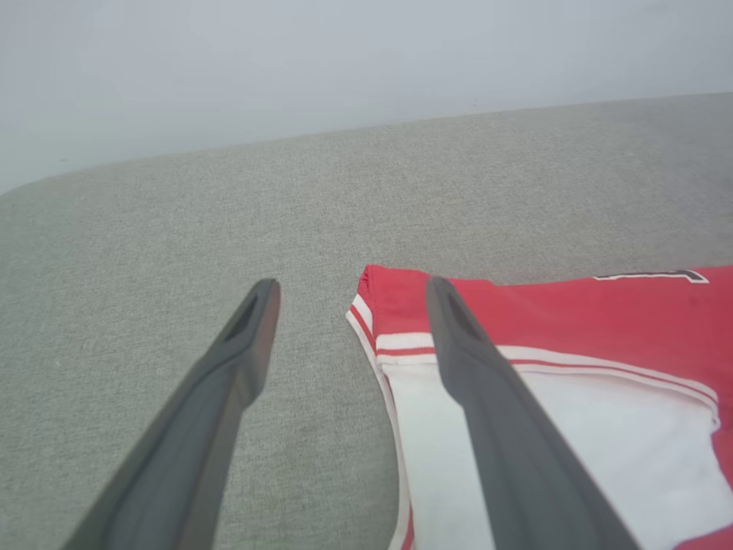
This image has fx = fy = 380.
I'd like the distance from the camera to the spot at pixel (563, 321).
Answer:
approximately 223 mm
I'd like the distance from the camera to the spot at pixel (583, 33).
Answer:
approximately 530 mm
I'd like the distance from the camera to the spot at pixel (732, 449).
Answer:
approximately 174 mm
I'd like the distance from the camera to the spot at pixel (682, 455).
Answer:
approximately 171 mm
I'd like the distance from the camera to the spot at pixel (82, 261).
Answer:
approximately 288 mm
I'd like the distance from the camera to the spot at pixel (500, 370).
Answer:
approximately 73 mm
